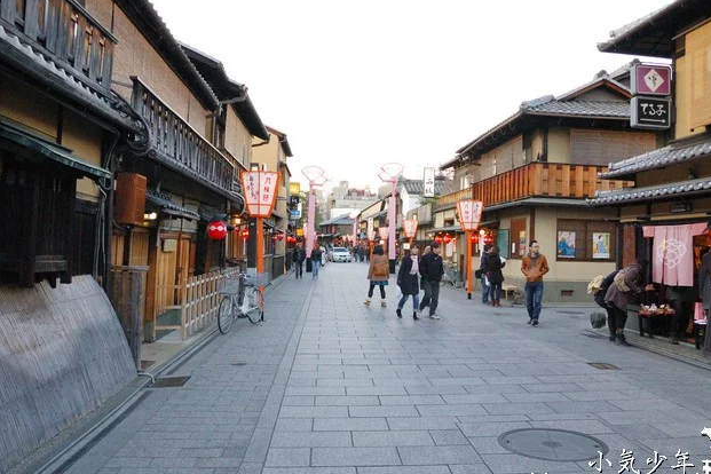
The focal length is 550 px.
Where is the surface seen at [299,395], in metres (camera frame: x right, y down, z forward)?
(-0.73, 2.08, 7.33)

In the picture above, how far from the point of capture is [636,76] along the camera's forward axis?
1190 cm

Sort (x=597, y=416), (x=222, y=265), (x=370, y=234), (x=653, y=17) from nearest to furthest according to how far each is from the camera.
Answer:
1. (x=597, y=416)
2. (x=653, y=17)
3. (x=222, y=265)
4. (x=370, y=234)

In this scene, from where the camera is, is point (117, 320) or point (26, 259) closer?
point (26, 259)

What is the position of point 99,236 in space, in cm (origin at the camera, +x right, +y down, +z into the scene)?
(-372, -1, 819)

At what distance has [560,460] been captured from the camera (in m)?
5.01

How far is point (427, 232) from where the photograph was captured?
41.7 metres

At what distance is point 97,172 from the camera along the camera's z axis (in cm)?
673

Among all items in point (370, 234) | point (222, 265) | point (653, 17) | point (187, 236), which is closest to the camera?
point (653, 17)

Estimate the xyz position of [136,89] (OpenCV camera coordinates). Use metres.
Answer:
(-3.66, -2.47, 9.38)

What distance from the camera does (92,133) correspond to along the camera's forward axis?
8.02 metres

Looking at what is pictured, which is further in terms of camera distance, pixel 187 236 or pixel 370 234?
pixel 370 234

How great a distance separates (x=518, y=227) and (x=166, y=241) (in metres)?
14.6

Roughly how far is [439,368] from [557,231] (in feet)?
44.9

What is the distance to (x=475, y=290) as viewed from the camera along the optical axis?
88.4 ft

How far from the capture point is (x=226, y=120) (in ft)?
65.3

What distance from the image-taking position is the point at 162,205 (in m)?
10.5

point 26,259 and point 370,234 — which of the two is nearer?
point 26,259

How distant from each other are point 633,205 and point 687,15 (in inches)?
164

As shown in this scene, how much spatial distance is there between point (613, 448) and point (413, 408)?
228cm

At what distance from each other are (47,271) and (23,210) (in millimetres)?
715

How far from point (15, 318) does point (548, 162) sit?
1883 centimetres

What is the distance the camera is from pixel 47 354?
19.0 feet
